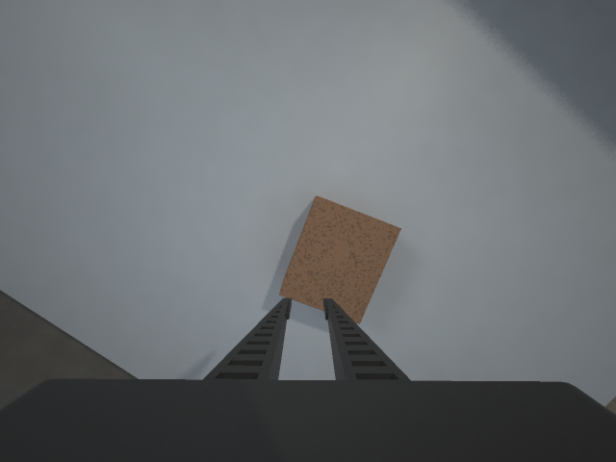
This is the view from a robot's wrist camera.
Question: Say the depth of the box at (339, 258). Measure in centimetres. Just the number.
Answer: 31.7

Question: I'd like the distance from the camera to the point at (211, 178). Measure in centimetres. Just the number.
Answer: 36.2

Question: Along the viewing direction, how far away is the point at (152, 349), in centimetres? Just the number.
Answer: 39.7

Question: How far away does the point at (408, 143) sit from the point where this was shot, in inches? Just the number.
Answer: 14.2

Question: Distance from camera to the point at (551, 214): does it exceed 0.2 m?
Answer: Yes.

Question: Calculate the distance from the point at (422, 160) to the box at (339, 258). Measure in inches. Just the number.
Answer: 8.0

